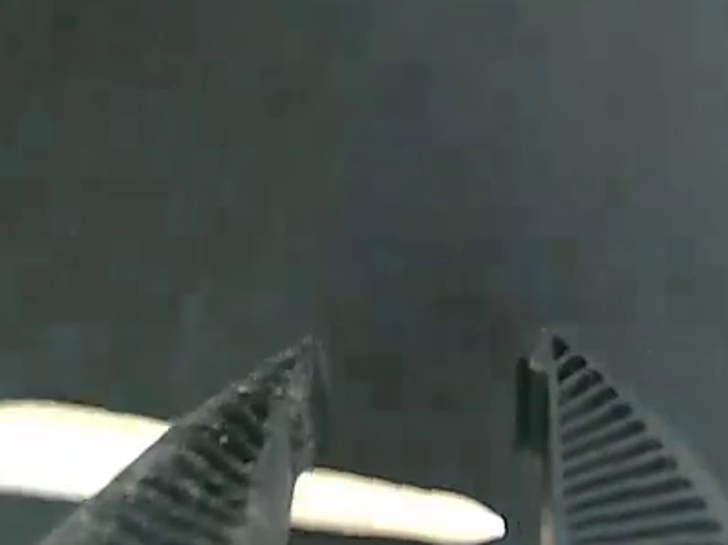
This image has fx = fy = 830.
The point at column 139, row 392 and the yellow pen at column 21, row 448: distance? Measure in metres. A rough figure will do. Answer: About 0.03 metres apart.
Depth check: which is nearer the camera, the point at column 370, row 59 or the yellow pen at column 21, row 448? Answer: Closer: the yellow pen at column 21, row 448
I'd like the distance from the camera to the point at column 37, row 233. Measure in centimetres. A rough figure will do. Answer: Approximately 19 centimetres.
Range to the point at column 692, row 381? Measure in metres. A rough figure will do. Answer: Depth: 0.29 metres.
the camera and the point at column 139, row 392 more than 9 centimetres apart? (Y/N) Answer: Y
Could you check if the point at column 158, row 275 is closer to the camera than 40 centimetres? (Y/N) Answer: Y
